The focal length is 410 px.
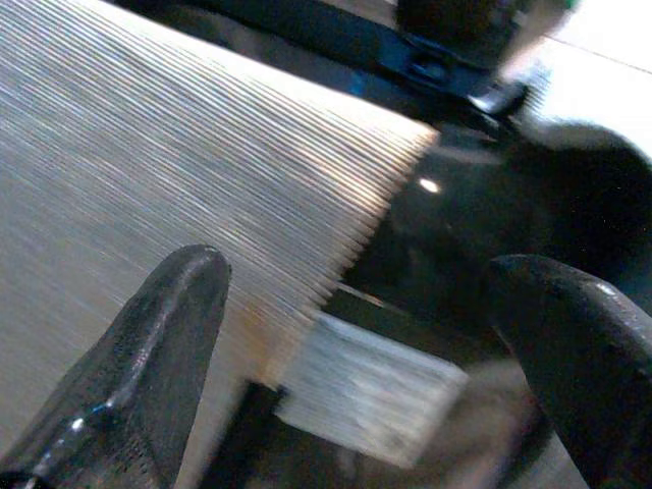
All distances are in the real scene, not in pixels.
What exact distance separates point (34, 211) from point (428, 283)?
0.443 feet

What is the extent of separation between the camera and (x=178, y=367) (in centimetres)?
7.0

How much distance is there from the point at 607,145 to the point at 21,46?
0.177 meters

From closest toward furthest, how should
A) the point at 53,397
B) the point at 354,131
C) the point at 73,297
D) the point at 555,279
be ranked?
the point at 53,397, the point at 555,279, the point at 354,131, the point at 73,297

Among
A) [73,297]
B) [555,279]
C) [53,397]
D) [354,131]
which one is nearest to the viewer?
[53,397]

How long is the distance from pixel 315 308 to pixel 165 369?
0.075 metres

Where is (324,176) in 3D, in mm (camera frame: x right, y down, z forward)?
(1, -18, 119)

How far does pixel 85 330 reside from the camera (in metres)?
0.151

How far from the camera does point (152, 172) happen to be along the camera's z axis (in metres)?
0.129

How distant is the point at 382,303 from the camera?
0.137 metres

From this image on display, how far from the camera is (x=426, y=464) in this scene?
0.161m

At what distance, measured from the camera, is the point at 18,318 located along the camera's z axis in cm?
15.5

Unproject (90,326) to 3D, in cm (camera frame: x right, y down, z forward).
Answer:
(-8.4, 3.2, 15.0)

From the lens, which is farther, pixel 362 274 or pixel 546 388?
pixel 362 274

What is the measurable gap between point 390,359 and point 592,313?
8.4 cm

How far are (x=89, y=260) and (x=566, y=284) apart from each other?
141 mm

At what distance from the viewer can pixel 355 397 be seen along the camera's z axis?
15.0cm

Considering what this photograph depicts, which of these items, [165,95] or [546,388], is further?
[165,95]

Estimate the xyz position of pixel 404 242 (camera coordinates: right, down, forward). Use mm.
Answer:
(26, 1, 130)

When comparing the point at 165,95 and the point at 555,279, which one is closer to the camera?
the point at 555,279

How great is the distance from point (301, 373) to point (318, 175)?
7.3 cm

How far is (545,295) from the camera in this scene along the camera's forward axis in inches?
3.05

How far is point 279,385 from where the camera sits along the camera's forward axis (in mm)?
150
